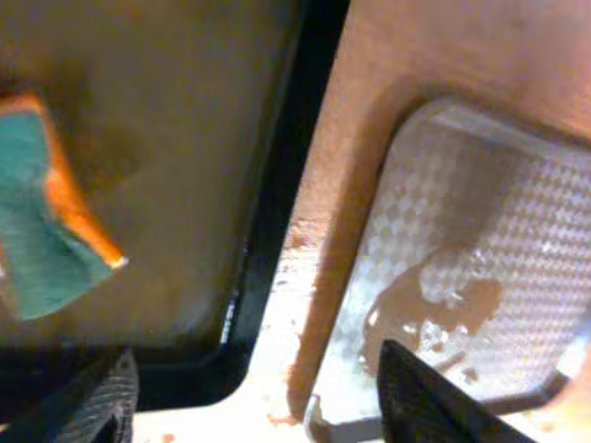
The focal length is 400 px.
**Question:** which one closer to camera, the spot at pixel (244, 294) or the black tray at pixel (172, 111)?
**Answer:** the black tray at pixel (172, 111)

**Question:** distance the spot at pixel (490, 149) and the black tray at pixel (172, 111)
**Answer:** 27 centimetres

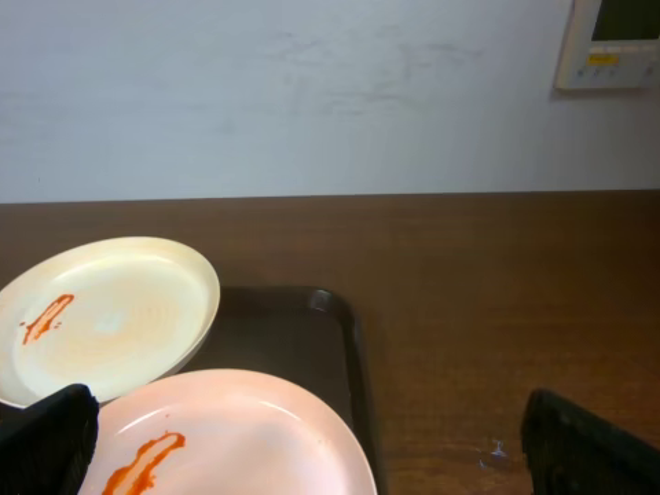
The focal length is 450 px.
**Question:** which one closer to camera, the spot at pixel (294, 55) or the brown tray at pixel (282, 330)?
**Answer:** the brown tray at pixel (282, 330)

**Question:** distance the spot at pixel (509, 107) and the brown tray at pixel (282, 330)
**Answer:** 43 centimetres

